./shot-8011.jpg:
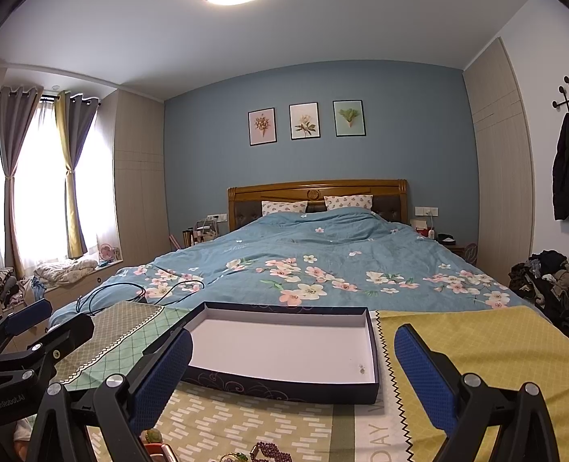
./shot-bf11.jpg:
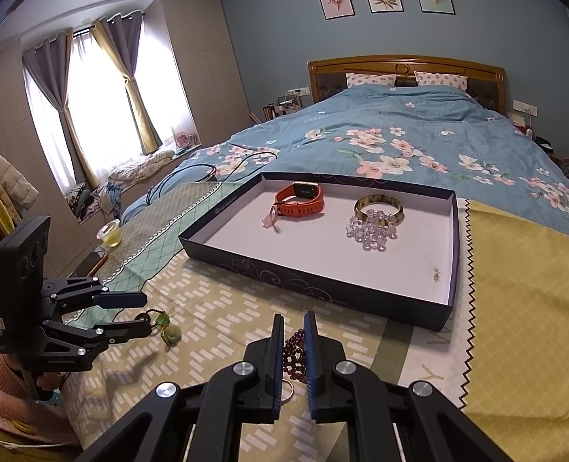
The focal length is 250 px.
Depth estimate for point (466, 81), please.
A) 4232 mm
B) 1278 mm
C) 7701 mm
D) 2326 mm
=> B)
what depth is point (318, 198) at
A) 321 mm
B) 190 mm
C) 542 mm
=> A)
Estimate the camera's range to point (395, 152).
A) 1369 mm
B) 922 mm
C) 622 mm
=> C)
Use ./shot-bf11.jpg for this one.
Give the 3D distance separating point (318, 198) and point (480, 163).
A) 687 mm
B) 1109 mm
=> A)
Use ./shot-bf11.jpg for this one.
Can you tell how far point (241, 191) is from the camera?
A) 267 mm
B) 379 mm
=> B)
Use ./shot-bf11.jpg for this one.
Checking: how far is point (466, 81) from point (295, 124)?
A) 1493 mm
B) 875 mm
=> A)
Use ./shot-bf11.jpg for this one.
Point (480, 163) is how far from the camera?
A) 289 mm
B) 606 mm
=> B)
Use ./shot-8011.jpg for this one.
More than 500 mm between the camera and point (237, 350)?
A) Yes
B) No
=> B)
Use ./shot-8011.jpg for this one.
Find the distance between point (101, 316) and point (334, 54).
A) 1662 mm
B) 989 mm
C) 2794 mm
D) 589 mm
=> C)
